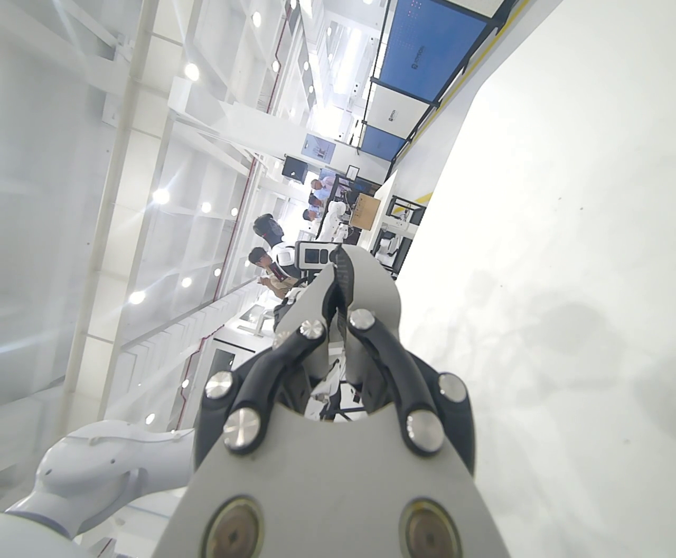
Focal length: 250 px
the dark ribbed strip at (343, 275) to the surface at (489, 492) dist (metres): 0.2
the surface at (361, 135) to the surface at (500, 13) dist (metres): 2.6
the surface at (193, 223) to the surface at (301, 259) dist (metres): 4.4
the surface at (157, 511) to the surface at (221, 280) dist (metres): 3.6
